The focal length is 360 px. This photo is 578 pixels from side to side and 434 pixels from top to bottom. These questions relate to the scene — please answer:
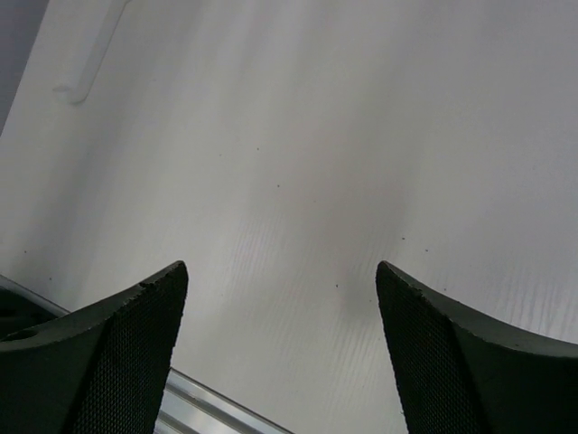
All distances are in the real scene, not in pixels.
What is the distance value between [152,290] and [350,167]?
0.248 metres

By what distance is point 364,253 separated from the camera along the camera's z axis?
307 millimetres

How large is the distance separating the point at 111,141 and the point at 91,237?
0.123 m

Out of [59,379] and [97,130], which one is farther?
[97,130]

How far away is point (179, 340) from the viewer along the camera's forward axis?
36.0cm

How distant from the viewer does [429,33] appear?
12.56 inches

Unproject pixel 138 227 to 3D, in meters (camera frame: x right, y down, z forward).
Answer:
(-0.172, 0.009, 0.405)

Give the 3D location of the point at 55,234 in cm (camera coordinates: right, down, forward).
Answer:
(-30.2, 1.9, 45.4)

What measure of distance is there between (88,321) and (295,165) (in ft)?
0.916

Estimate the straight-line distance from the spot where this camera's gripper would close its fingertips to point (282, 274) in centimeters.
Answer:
18.6

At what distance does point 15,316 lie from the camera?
0.416 metres

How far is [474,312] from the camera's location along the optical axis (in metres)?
0.091

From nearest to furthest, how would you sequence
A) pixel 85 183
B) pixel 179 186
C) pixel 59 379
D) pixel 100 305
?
pixel 59 379
pixel 100 305
pixel 179 186
pixel 85 183

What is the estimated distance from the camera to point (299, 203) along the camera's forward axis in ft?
1.107

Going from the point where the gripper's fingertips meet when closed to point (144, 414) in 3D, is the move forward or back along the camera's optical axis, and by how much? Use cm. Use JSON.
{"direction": "back", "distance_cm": 4.5}

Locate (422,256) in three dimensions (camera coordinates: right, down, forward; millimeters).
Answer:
(110, 30, 290)

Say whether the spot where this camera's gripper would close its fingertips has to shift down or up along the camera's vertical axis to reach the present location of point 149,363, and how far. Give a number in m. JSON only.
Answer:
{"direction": "down", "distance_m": 0.023}

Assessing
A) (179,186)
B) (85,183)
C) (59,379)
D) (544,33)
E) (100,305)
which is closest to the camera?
(59,379)

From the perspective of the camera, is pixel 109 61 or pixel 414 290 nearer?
pixel 414 290

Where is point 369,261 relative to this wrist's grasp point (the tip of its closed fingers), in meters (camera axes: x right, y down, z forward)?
(0.073, 0.016, 0.156)

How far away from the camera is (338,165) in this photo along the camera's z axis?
1.082ft

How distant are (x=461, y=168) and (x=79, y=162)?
45.3 centimetres

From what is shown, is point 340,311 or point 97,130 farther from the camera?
point 97,130

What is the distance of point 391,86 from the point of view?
1.063ft

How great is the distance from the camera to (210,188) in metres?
0.378

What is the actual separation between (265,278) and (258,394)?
4.14 inches
